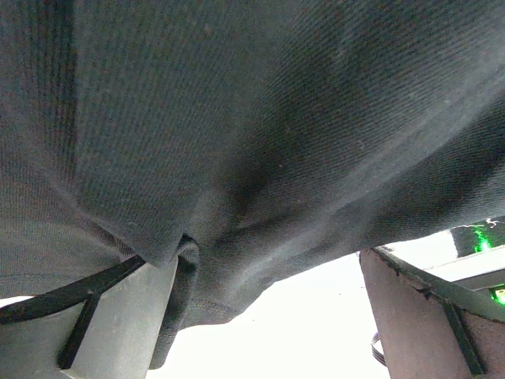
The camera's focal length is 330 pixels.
- How far apart sideways are the gripper tips and the black cloth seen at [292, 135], and in what direction?
- Right: 0.007 m.
